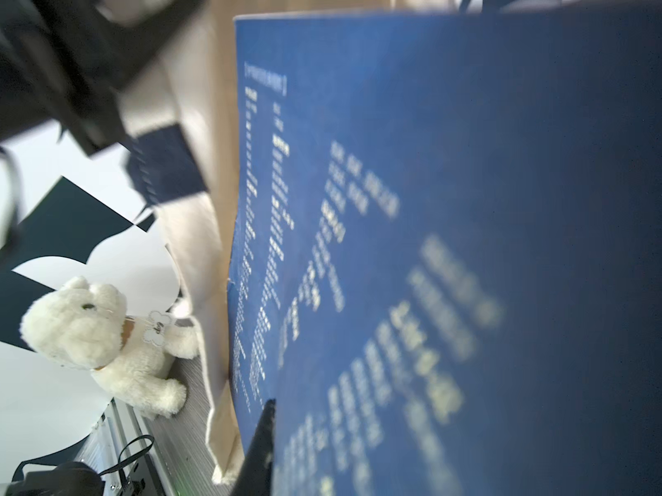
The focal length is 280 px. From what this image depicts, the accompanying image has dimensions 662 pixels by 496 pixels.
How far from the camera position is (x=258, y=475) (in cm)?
5.9

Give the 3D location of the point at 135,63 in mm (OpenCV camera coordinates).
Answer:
(-91, -80, 119)

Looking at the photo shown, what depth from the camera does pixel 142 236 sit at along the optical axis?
1.717 ft

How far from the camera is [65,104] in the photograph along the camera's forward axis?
0.11 metres

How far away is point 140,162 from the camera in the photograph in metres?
0.13

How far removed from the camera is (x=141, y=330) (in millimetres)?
376

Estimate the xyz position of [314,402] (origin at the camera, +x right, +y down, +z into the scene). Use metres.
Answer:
(-0.005, 0.037, 0.071)

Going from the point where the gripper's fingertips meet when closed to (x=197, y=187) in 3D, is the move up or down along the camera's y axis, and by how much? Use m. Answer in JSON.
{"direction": "up", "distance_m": 0.081}

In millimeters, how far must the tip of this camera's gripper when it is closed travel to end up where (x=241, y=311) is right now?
63

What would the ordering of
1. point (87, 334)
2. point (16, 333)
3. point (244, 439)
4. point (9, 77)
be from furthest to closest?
point (16, 333)
point (87, 334)
point (244, 439)
point (9, 77)

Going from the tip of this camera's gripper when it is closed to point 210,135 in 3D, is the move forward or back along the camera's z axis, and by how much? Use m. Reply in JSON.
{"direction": "forward", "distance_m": 0.045}

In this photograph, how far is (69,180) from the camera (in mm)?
432

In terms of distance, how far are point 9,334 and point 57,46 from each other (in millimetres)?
580

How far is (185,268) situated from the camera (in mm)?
139

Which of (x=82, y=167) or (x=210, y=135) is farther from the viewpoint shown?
(x=82, y=167)

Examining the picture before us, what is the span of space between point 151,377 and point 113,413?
23.0cm

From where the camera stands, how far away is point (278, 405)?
8.4 centimetres

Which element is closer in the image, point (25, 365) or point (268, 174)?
point (268, 174)

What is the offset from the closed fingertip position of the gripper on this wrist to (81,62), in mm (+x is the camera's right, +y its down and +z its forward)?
(-93, -125, 11)

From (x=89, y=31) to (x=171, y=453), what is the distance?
444 millimetres

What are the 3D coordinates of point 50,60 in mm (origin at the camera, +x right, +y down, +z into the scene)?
(-115, -72, 100)

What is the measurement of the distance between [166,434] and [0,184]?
44.7 centimetres

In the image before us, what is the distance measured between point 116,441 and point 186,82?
1.911 feet

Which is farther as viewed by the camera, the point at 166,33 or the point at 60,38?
the point at 166,33

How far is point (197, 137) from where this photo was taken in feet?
0.45

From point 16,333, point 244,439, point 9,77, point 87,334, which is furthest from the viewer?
point 16,333

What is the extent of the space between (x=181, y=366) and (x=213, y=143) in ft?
1.40
